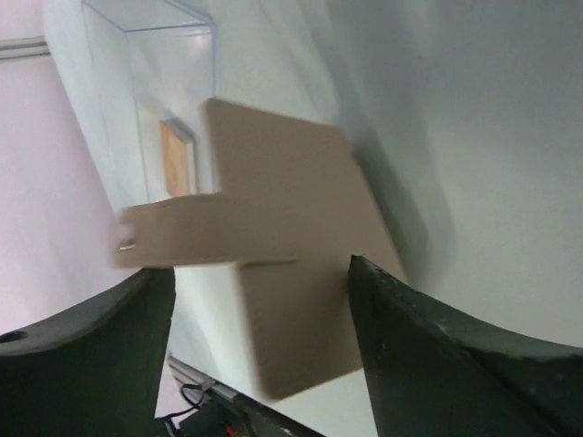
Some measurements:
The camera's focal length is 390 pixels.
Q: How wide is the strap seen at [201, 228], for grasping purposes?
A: 0.9 in
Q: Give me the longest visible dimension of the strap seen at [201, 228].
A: 2.2 in
